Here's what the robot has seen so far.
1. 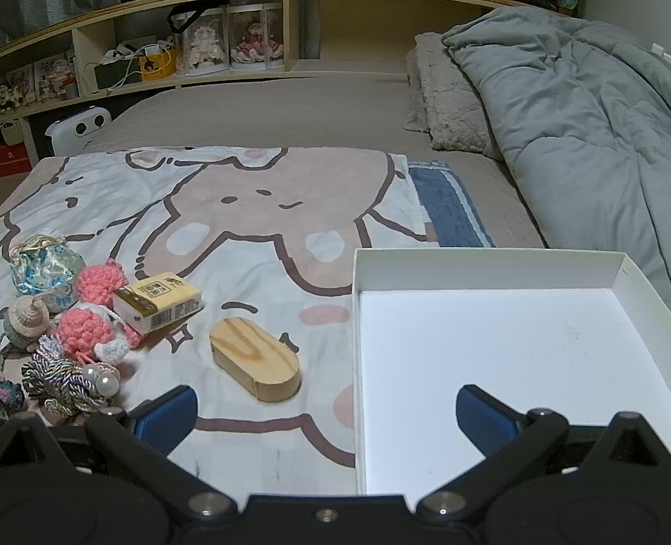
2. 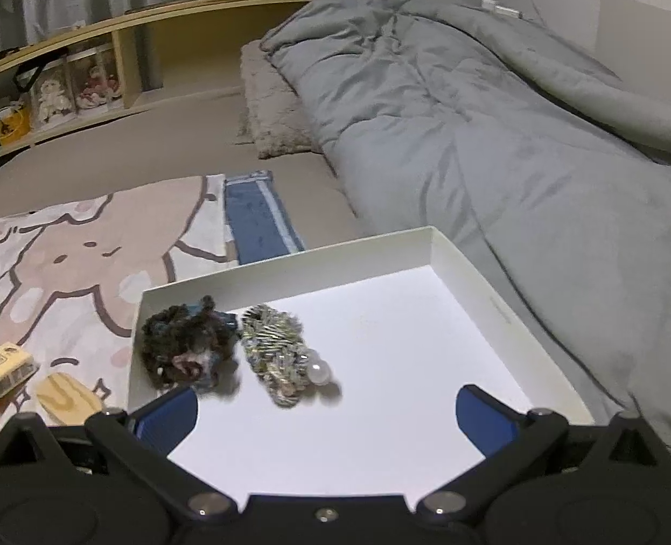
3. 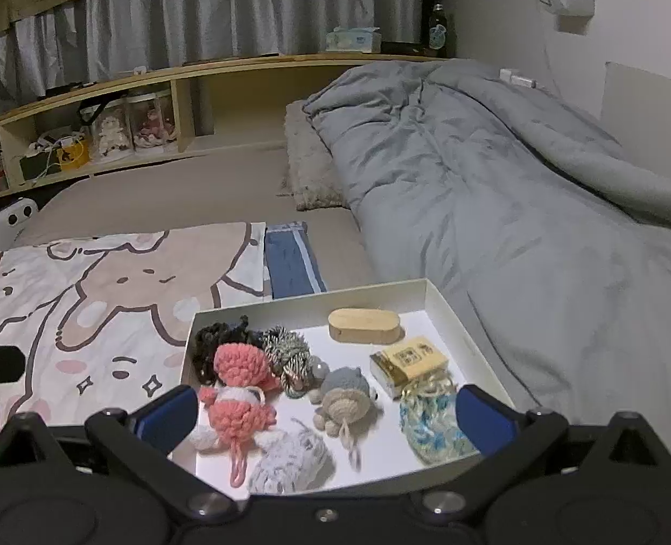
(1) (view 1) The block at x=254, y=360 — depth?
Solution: Depth: 12.4 inches.
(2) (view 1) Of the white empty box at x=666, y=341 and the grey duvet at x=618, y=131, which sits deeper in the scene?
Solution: The grey duvet is further away.
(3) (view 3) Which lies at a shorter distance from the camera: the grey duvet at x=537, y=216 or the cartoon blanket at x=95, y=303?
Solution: Looks like the grey duvet.
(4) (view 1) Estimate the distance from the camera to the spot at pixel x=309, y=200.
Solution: The camera is 21.1 inches from the spot at pixel x=309, y=200.
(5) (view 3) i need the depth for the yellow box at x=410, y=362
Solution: 16.8 inches or so.
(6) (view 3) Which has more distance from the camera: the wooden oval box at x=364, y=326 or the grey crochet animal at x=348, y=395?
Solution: The wooden oval box is further.
